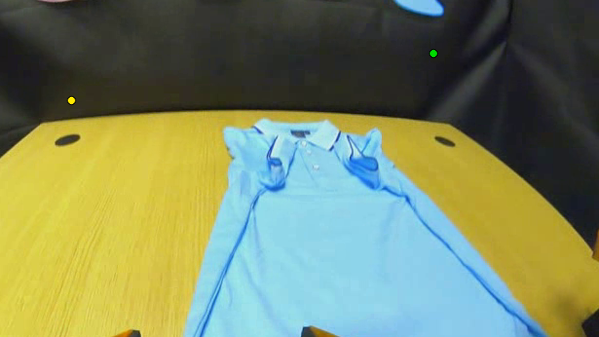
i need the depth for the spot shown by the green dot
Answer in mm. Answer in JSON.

{"answer_mm": 700}

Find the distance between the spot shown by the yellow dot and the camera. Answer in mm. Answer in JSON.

{"answer_mm": 531}

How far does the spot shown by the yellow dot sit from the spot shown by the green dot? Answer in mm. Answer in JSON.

{"answer_mm": 867}

